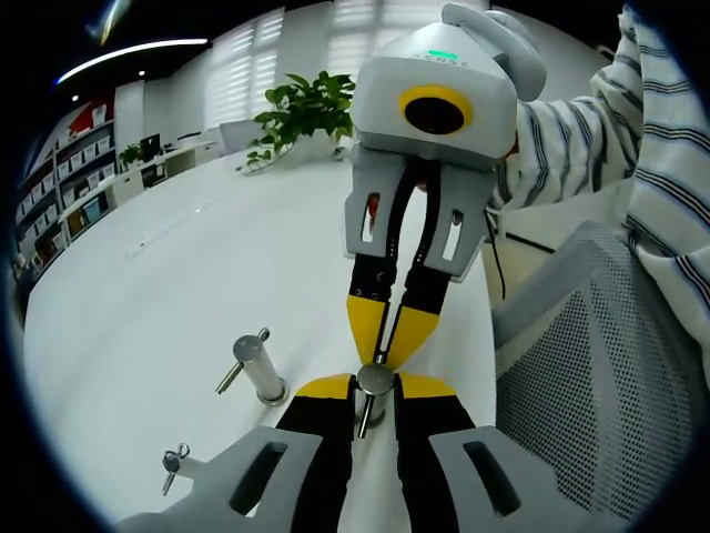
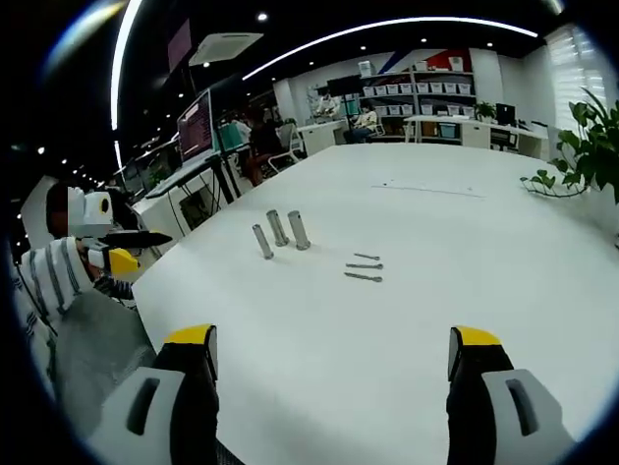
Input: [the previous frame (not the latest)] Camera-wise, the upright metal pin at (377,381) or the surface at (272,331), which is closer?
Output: the upright metal pin at (377,381)
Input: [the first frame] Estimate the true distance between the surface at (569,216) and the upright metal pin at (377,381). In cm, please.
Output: about 273.0 centimeters
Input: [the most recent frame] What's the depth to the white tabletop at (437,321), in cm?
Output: about 17.6 centimeters
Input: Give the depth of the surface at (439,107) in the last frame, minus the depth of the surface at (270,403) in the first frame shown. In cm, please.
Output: 326.7 centimeters
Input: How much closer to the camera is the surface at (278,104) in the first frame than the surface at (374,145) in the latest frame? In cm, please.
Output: 27.9 centimeters
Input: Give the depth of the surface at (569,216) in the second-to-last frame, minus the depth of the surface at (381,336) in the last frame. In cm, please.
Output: 156.9 centimeters
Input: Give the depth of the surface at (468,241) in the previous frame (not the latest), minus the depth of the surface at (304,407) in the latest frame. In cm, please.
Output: -2.5 centimeters
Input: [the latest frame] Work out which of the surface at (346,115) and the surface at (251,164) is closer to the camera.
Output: the surface at (251,164)
